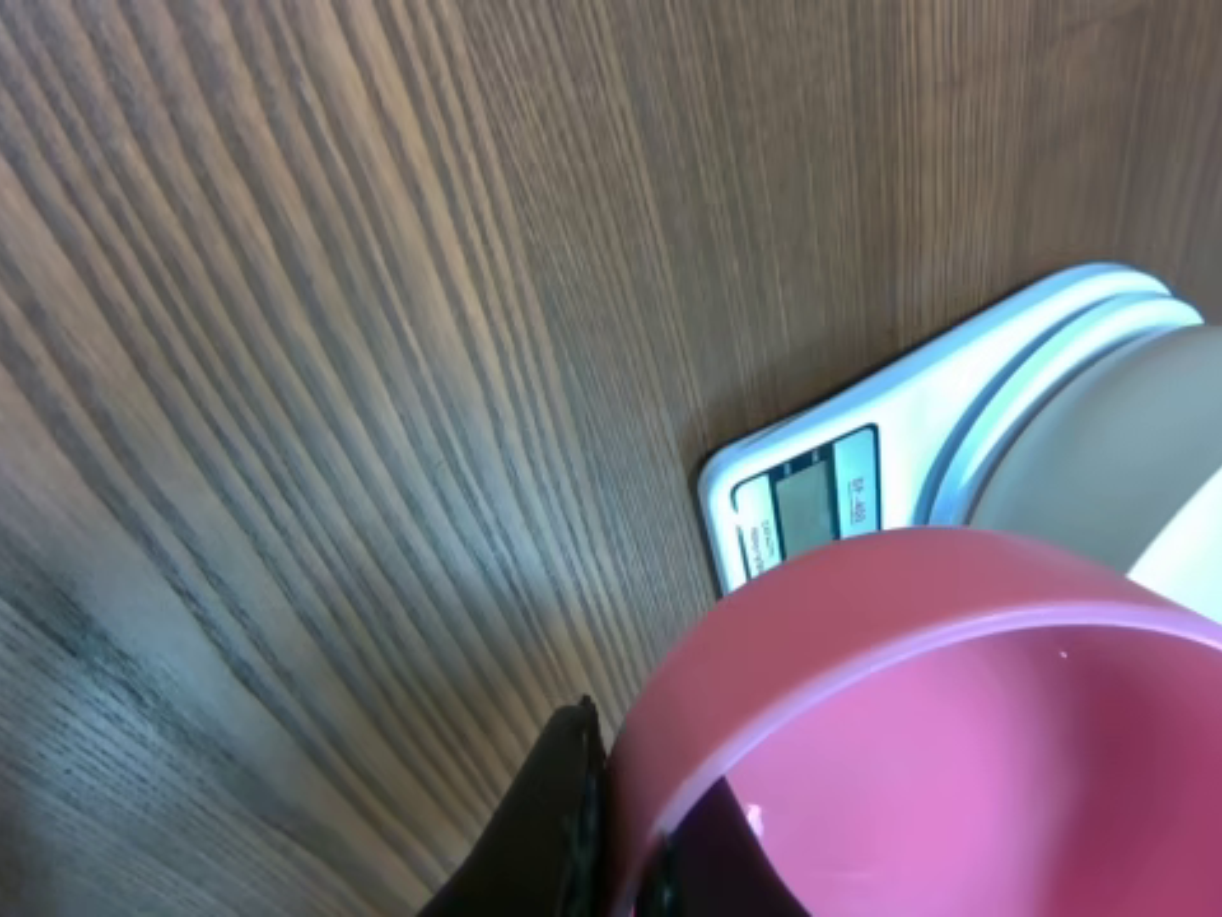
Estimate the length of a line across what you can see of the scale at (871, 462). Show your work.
Actual span ≈ 19.2 cm
Edge pixels: (713, 555), (1185, 304)
Span in pixels = √((1185 − 713)² + (555 − 304)²) = 535 px
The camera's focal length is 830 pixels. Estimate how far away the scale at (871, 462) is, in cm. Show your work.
Distance from the camera = focal length × actual span ÷ span in pixels = 830 × 19.2 ÷ 535 = 29.8 cm
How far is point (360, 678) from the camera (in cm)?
26.0
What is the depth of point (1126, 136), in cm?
29.0
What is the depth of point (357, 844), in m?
0.302
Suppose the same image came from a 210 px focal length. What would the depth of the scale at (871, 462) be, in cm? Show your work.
Distance from the camera = focal length × actual span ÷ span in pixels = 210 × 19.2 ÷ 535 = 7.5 cm
